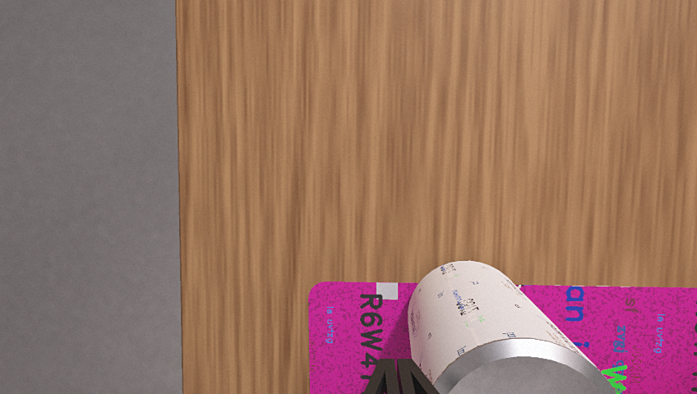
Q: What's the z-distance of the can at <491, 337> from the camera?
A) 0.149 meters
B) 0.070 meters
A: A
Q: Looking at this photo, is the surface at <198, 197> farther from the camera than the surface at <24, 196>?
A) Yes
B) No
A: B
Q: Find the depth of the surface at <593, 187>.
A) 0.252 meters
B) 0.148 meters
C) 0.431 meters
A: A
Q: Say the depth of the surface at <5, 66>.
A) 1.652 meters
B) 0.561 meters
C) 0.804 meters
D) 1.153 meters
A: D
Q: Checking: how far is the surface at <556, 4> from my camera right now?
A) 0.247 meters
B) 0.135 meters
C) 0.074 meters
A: A
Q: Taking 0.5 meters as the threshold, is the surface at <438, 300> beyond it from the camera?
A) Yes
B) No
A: B
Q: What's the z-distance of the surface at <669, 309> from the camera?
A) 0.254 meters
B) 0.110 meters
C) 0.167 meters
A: A
